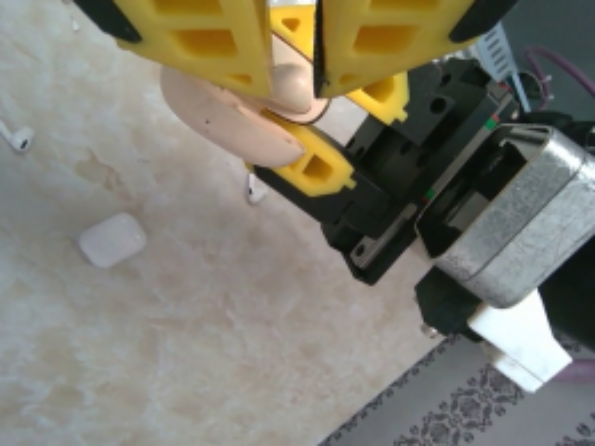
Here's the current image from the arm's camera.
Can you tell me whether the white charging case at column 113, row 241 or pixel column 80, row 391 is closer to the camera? Looks like the white charging case at column 113, row 241.
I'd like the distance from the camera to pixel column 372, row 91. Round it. Looks like 0.13 metres.
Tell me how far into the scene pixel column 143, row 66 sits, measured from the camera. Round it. The depth is 0.34 metres.
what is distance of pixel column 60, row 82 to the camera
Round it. It's roughly 0.32 metres from the lens.
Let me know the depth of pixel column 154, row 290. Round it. Estimated at 0.42 metres.
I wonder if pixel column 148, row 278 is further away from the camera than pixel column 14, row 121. yes
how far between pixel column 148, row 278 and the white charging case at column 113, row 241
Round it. Roughly 0.06 metres in a straight line.
